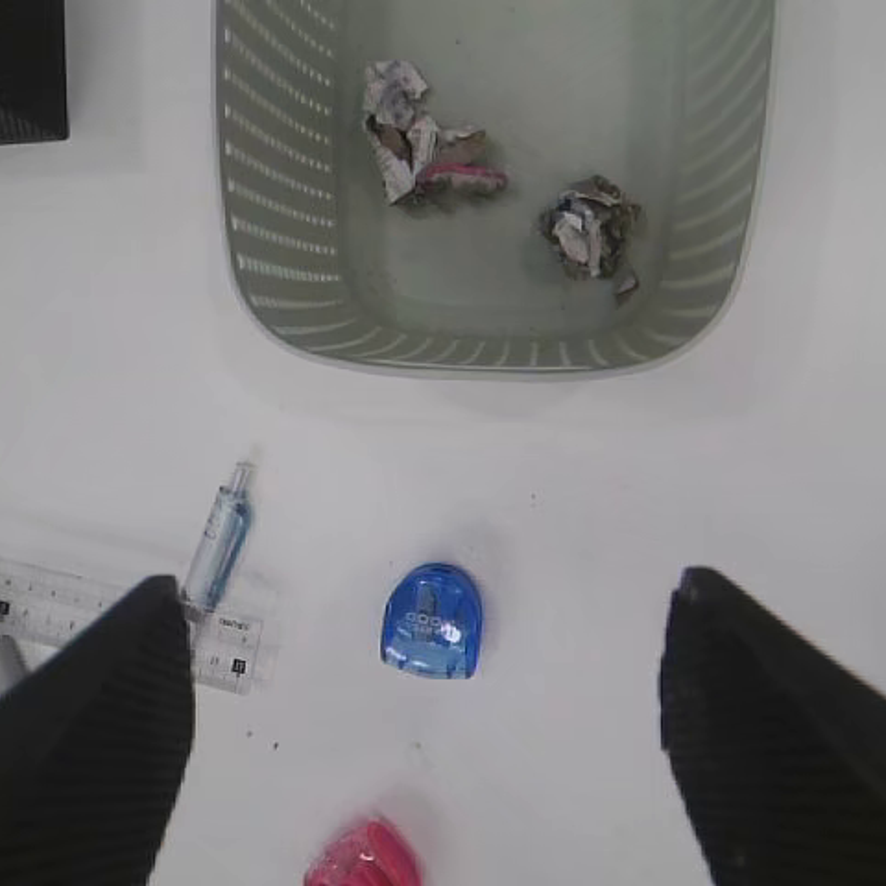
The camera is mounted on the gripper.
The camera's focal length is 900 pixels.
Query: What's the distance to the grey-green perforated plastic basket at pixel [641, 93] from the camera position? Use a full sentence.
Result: Seen from the camera, the grey-green perforated plastic basket lies at a depth of 33.3 centimeters.
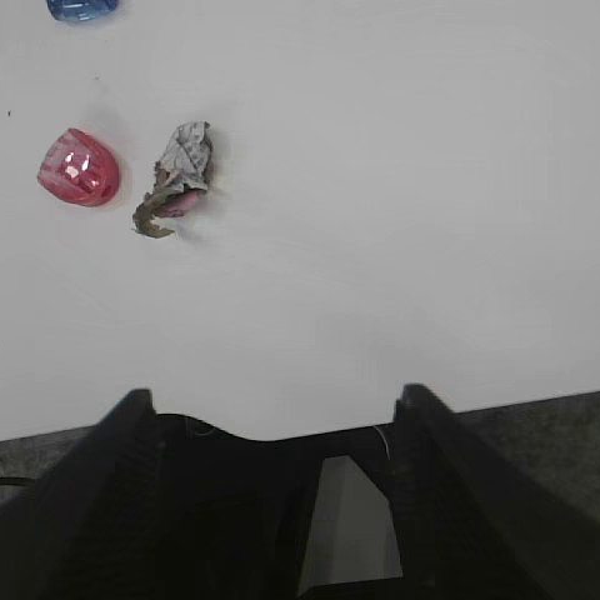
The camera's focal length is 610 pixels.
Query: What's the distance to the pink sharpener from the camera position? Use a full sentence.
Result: Seen from the camera, the pink sharpener lies at a depth of 33.5 centimeters.
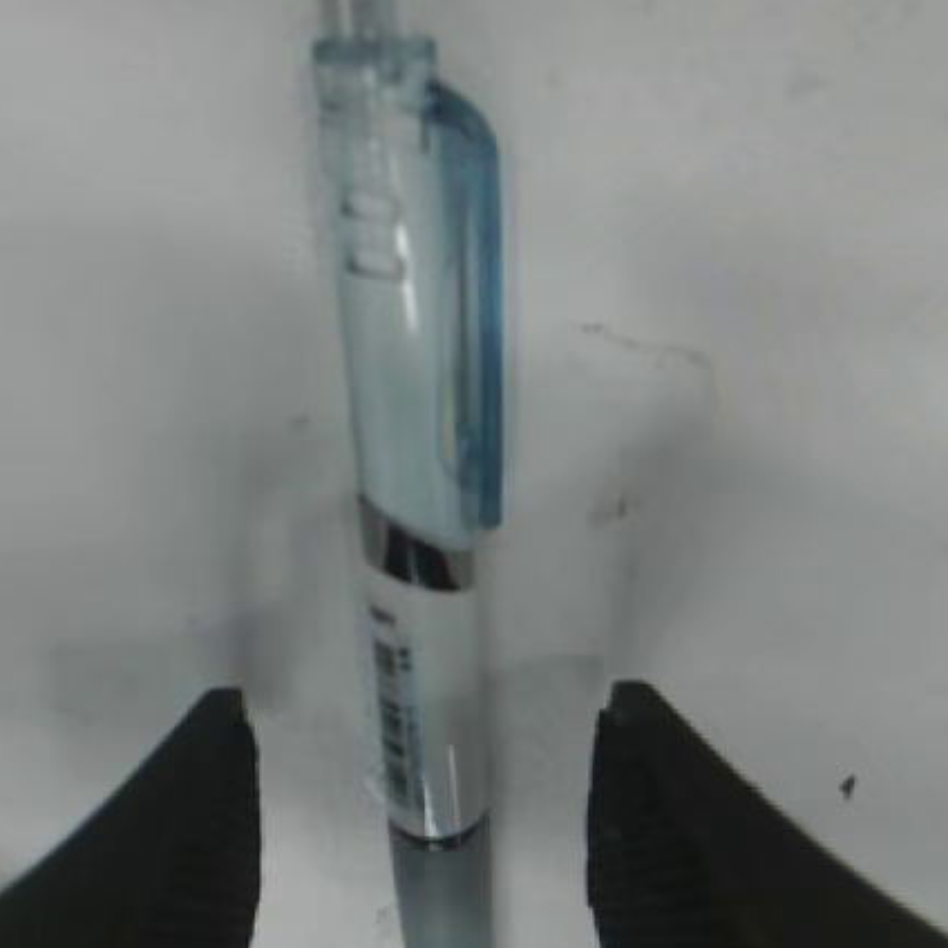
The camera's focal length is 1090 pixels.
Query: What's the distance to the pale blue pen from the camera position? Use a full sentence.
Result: Seen from the camera, the pale blue pen lies at a depth of 9.5 centimeters.
